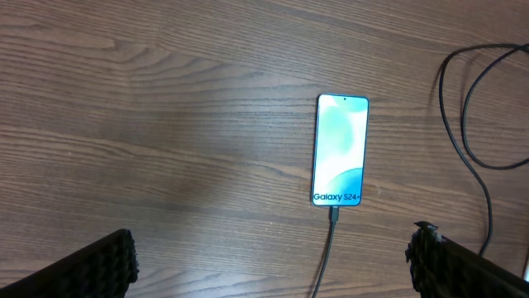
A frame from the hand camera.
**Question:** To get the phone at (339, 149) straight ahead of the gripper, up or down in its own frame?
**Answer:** down

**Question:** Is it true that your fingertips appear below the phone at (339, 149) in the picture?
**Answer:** yes

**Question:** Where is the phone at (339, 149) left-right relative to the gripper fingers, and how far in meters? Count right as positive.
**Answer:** 0.104

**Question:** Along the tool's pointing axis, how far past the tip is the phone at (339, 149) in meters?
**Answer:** 0.270

